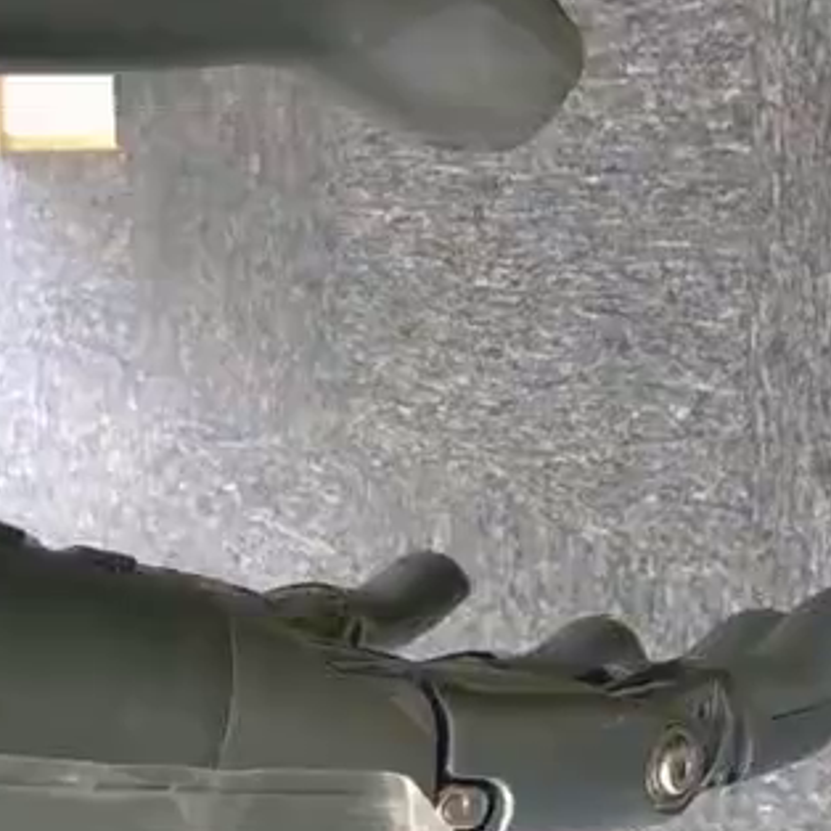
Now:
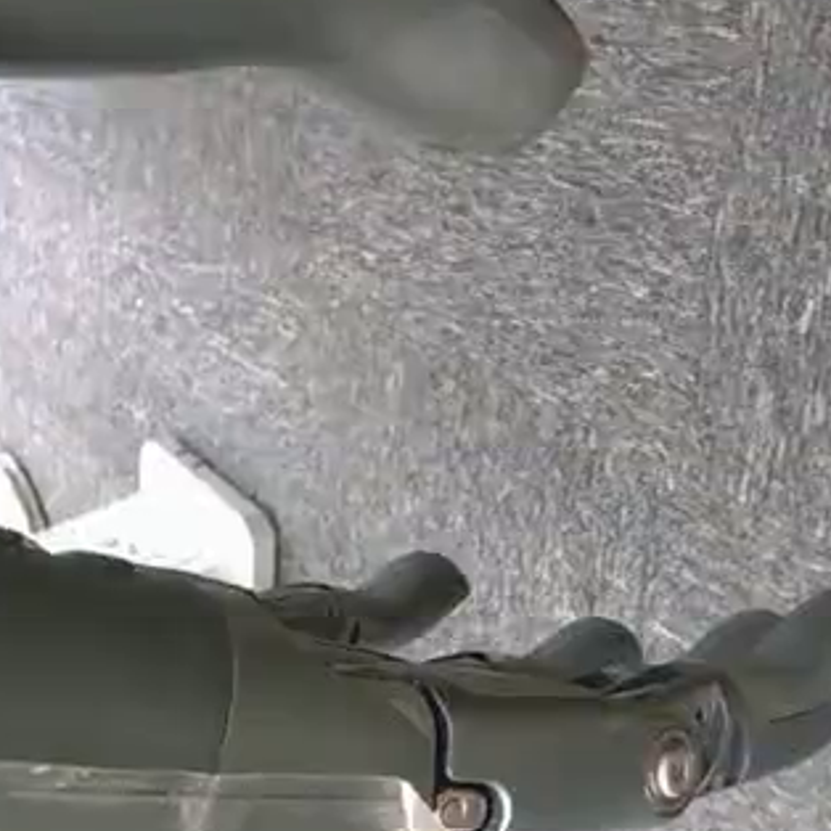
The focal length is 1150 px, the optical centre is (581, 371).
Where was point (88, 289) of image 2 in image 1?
[131, 479]
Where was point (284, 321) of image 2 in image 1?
[327, 487]
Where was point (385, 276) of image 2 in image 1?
[423, 429]
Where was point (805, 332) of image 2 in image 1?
out of view
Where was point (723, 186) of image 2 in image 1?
[754, 296]
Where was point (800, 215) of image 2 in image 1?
out of view
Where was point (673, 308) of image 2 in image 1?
[717, 424]
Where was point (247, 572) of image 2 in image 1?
hidden
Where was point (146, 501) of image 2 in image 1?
hidden
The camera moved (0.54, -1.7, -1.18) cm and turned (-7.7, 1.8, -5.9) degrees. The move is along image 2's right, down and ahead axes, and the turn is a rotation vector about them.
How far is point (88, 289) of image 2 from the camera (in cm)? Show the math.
Same point in image 1: (131, 479)
Lens distortion: small
Without the rotation = (131, 479) rotated by (7.7, -1.8, 5.9) degrees = (88, 276)
Disparity in y = 276 - 289 = -13 px
Pixels from centre = 276 - 371 = -95 px
Depth = (focal length · move down - pixels from centre · move ahead) / disparity = (1150 · (-1.7) - (-95) · (-1.18)) / (-13) = (-1955 - 112.1) / (-13) = -2067.1 / (-13) = 159.0 cm
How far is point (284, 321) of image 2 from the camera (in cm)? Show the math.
Same point in image 1: (327, 487)
Lens distortion: small
Without the rotation = (327, 487) rotated by (7.7, -1.8, 5.9) degrees = (287, 304)
Disparity in y = 304 - 321 = -17 px
Pixels from centre = 304 - 371 = -67 px
Depth = (focal length · move down - pixels from centre · move ahead) / disparity = (1150 · (-1.7) - (-67) · (-1.18)) / (-17) = (-1955 - 79.06) / (-17) = -2034.06 / (-17) = 119.7 cm
